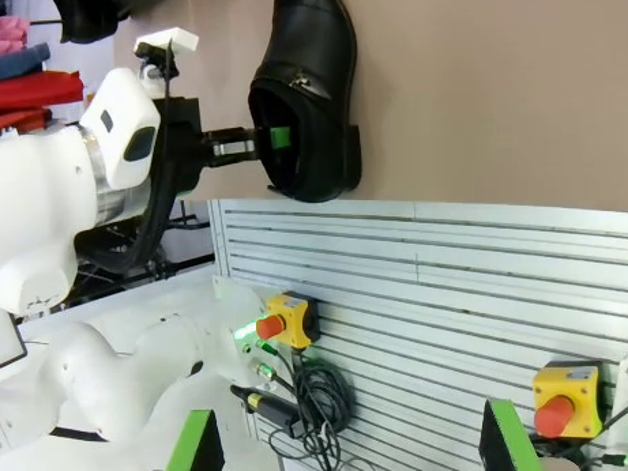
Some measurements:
What's the distance from my viewpoint to the surface at (373, 44), in metres? Round it. Tell me briefly.
Around 0.49m.

What's the distance from my viewpoint to the surface at (533, 134), in metres? Round it. Tell me briefly.
Around 0.39m.

What's the distance from my viewpoint to the surface at (552, 56), in metres? Round it. Tell me briefly.
Around 0.36m.

